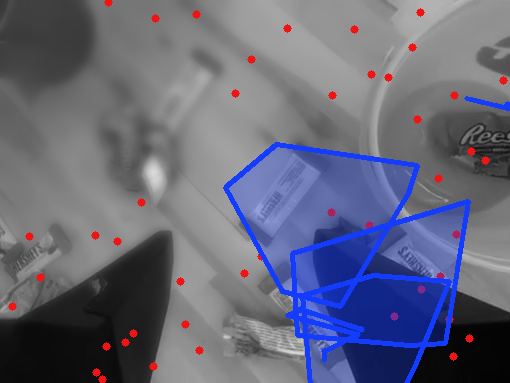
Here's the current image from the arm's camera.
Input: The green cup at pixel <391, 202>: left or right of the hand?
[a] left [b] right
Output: [b]
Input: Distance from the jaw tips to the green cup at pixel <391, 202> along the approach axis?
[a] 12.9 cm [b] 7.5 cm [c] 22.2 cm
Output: [b]
